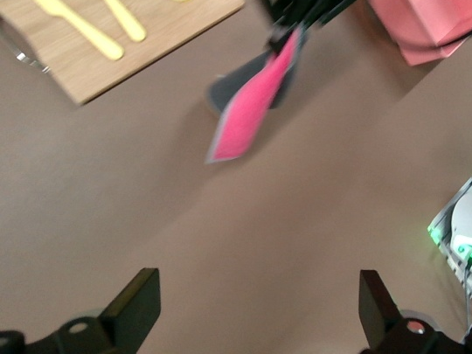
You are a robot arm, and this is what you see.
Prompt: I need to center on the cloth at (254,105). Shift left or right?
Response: left

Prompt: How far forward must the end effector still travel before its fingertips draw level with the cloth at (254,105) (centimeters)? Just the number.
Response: 23.8

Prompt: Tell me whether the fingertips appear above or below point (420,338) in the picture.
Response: above

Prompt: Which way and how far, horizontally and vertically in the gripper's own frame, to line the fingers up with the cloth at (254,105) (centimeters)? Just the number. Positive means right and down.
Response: [-2.2, -9.1]

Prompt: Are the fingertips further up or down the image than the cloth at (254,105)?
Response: down

